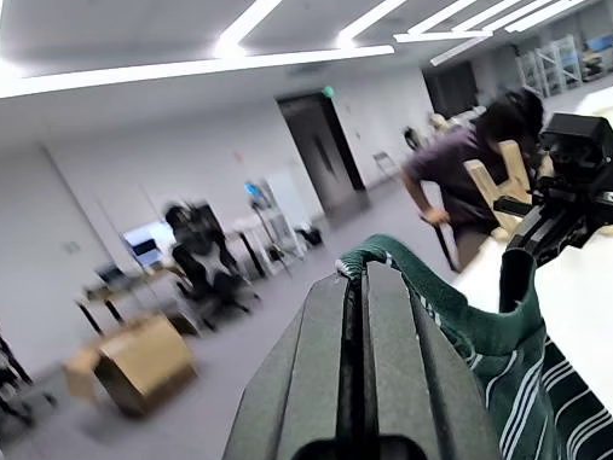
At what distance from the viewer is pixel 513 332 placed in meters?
0.163

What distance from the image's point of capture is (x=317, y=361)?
0.065 meters

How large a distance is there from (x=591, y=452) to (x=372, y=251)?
0.215 m

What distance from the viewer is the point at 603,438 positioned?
19.7cm

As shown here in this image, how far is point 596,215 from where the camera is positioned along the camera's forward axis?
26.2 cm

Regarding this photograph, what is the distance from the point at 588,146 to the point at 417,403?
27.1cm

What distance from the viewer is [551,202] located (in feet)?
0.888

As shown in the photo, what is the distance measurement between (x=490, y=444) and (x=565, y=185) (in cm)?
27.7

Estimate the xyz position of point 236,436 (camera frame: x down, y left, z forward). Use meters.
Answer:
(0.034, 0.012, 0.059)

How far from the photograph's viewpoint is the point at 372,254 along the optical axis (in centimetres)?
10.9

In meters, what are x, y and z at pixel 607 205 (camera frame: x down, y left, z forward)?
(-0.018, -0.218, 0.253)

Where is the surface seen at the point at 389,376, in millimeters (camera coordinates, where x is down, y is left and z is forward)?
(24, -14, 58)

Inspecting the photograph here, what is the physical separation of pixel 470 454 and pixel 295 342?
0.036 m

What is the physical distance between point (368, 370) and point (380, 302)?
0.63 inches

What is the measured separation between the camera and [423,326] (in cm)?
6.8

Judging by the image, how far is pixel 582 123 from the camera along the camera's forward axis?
248mm

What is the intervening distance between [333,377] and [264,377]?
0.014m

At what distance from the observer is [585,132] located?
242 mm
